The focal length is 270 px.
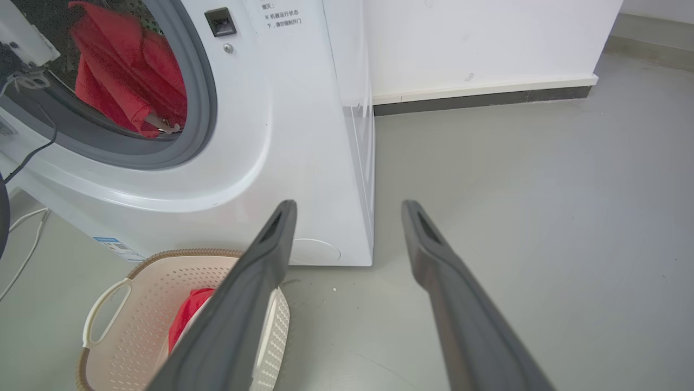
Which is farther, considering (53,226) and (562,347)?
(53,226)

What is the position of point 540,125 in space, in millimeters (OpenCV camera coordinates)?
(583, -198, 778)

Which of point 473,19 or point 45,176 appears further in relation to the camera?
point 473,19

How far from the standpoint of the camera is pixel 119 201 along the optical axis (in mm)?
448

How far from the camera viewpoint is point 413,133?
2.823 ft

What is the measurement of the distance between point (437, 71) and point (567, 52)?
368 mm

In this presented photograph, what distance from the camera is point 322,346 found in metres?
0.485

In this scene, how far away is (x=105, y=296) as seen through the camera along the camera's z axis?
429 mm

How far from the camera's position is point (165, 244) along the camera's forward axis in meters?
0.548

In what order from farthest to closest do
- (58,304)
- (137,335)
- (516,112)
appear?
(516,112) > (58,304) > (137,335)

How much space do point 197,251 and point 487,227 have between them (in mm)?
599

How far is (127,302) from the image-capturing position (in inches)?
18.19

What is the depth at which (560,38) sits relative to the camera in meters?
0.716

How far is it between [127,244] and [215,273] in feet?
0.754

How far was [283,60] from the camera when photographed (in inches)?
9.49

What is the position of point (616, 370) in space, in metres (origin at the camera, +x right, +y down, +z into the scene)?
(0.425, 0.280, 0.384)

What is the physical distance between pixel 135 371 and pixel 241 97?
1.692 feet
